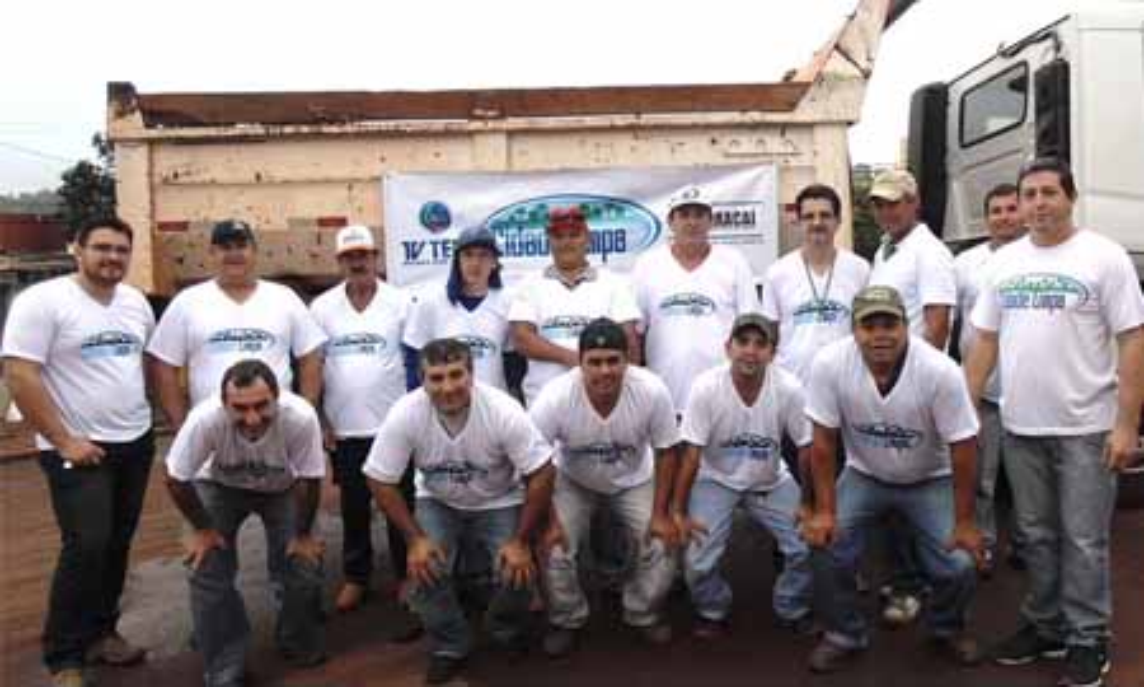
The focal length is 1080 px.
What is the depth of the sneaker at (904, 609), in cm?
410.2
